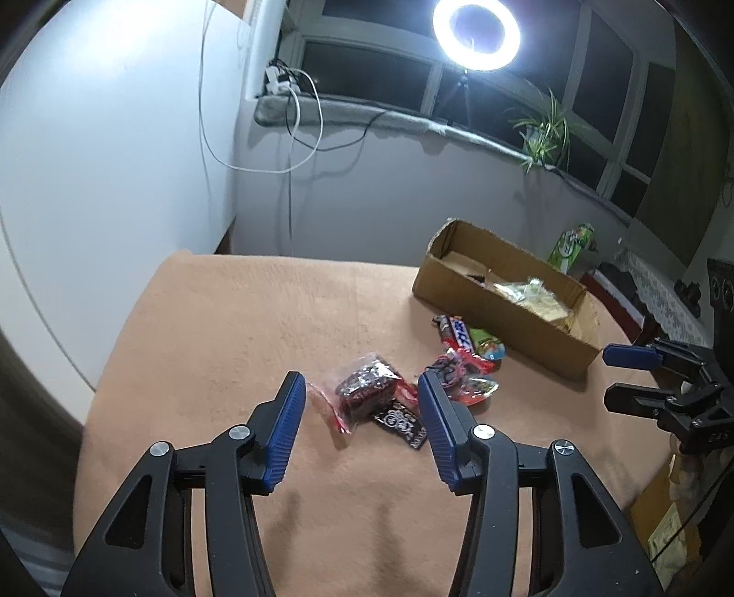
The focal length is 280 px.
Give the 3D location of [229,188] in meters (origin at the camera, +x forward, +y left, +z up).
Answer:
(0.585, 0.319, 0.281)

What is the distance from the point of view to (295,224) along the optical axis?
0.742 meters

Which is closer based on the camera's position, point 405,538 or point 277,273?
point 405,538

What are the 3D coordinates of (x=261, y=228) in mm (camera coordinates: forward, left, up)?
(735, 282, 215)

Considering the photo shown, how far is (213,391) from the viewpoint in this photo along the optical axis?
20.1 centimetres

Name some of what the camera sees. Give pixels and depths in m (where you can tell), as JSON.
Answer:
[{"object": "cardboard box", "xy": [504, 321], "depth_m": 0.291}, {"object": "peach cloth", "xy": [239, 321], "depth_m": 0.263}, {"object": "small black packet", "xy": [401, 422], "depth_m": 0.210}, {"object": "green bag", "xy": [573, 243], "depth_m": 0.800}, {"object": "clear red wrapper", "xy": [364, 391]}, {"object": "ring light", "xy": [477, 34]}]

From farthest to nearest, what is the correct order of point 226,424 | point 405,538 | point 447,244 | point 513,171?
point 513,171
point 447,244
point 226,424
point 405,538

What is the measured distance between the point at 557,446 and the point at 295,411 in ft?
0.306

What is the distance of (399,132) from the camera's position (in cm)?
60.3

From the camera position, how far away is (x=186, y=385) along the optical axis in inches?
7.78

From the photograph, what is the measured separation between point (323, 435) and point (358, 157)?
64.4 centimetres

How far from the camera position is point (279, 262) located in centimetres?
34.4

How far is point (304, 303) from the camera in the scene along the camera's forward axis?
30.1 centimetres

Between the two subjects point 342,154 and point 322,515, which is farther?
point 342,154

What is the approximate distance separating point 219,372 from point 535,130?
39.54 inches

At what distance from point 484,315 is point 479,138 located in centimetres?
58.9

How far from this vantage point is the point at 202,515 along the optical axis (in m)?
0.127

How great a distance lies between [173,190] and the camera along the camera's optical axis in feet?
1.023
